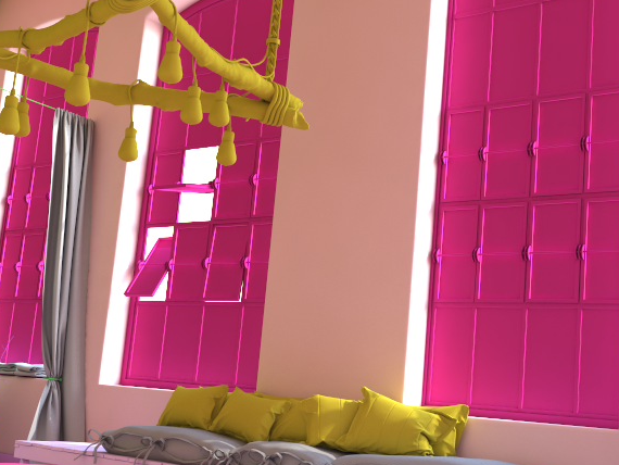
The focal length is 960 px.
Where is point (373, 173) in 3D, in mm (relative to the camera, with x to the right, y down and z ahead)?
(384, -358, 5816)

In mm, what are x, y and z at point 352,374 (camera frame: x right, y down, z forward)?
(251, 828, 5629)

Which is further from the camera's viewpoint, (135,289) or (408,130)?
(135,289)

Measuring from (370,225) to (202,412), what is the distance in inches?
58.4

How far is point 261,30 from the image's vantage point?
274 inches

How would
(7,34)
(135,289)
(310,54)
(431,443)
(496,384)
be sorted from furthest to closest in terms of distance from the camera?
(135,289) → (310,54) → (496,384) → (431,443) → (7,34)

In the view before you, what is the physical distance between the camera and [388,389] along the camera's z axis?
5.46 meters

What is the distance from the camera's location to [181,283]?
22.8ft

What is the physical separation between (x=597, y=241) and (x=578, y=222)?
152 mm

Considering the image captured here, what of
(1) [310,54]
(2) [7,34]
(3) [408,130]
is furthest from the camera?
(1) [310,54]

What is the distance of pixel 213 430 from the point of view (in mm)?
5564

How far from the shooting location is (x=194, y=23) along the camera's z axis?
24.3ft

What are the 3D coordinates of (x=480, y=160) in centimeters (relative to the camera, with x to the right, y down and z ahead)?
(100, -42, 562)

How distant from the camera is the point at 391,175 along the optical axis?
18.8 ft

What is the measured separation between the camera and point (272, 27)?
5.01m

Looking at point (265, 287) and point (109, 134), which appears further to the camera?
point (109, 134)

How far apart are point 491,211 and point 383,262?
688mm

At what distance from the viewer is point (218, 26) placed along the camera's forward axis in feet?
23.8

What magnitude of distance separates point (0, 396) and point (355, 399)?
3432 mm

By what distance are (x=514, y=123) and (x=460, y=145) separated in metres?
0.35

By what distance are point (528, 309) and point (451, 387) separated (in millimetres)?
636

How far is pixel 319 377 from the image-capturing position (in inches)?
227

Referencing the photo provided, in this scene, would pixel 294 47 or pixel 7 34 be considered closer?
pixel 7 34
